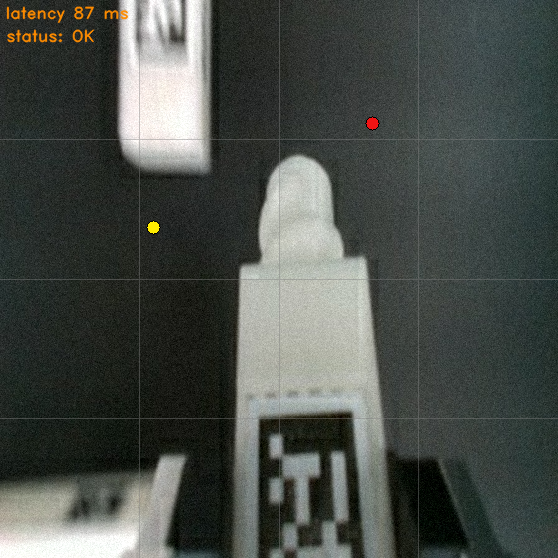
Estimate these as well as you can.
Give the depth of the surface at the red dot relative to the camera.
roughly 185 mm
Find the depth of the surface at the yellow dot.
roughly 178 mm
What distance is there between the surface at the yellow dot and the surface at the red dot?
roughly 105 mm
